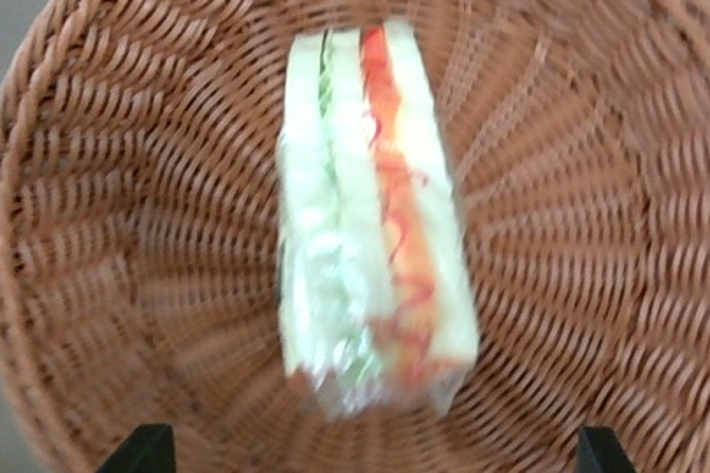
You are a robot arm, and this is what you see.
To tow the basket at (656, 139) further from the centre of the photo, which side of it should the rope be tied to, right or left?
Right
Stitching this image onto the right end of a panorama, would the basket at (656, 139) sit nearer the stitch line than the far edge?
No
